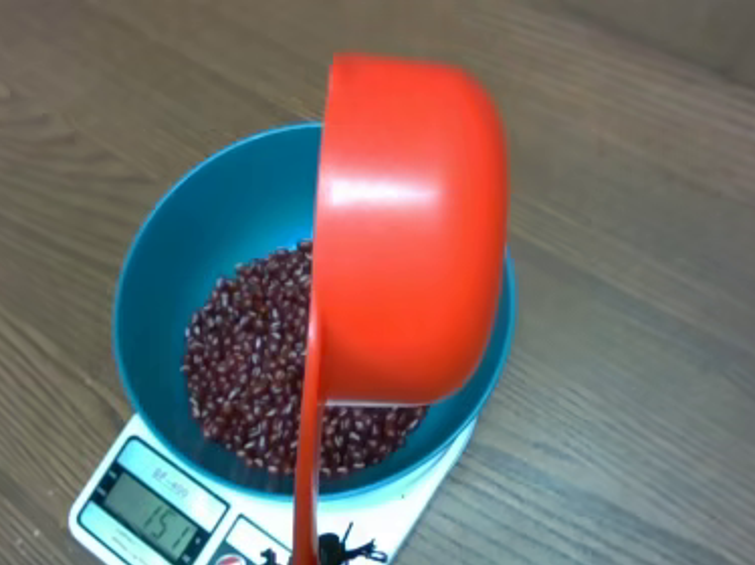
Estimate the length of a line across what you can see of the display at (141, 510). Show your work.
Real span ≈ 5.0 cm
Opposite edges: (112, 488), (186, 544)
Apparent span = √((186 - 112)² + (544 - 488)²) = 93 px
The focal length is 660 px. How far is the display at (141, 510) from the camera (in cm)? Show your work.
Depth = focal length · real span / apparent span = 660 · 5.0 / 93 = 35.5 cm
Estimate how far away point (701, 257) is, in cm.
36.1
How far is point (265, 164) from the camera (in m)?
0.30
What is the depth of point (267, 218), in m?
0.33
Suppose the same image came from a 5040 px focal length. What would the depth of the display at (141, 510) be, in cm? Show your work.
Depth = focal length · real span / apparent span = 5040 · 5.0 / 93 = 271.0 cm
